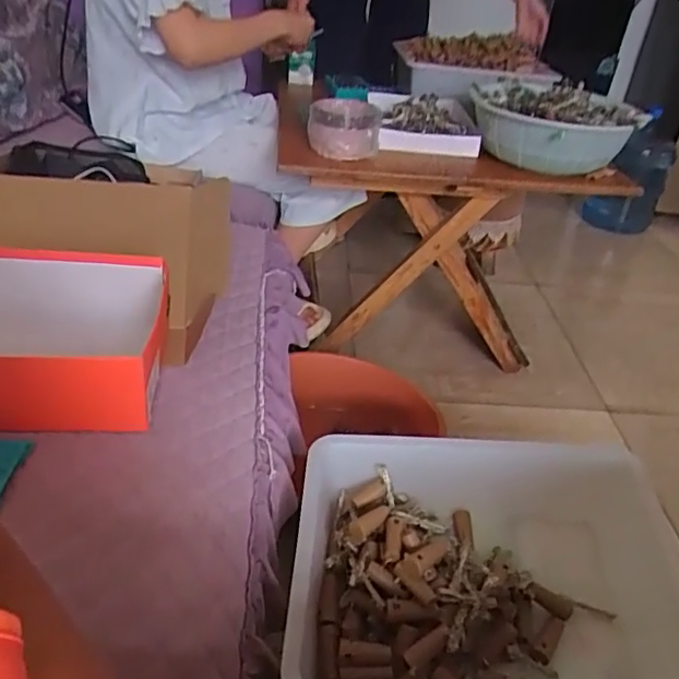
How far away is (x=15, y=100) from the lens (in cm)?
125.9

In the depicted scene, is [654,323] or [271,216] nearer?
[271,216]

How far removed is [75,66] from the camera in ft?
4.71

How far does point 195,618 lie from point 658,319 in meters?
1.69

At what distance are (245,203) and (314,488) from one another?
32.74 inches

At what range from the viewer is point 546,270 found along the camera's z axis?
6.180ft

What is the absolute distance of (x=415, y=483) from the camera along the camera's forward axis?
2.395ft

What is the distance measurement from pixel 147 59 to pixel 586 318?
4.560 ft

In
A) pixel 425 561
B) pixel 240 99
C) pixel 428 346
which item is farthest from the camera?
pixel 428 346

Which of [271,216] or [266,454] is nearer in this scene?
[266,454]

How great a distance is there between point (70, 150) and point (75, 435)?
74.5 cm

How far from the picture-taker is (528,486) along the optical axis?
727mm

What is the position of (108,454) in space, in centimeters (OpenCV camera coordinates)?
(-22.6, 11.3, 60.8)

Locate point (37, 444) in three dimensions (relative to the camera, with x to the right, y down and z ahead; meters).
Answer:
(-0.294, 0.103, 0.606)

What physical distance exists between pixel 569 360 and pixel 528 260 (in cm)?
48.4

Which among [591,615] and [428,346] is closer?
[591,615]

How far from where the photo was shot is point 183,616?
1.732ft

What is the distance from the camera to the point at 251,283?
3.039ft

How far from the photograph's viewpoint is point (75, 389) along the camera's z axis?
588 millimetres

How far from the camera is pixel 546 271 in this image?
1877mm

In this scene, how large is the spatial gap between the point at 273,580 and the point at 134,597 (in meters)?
0.14

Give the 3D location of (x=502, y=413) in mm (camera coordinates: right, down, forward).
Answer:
(367, 166, 1398)

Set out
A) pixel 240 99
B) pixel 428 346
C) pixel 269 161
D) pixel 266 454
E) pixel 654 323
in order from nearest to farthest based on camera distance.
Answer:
1. pixel 266 454
2. pixel 269 161
3. pixel 240 99
4. pixel 428 346
5. pixel 654 323
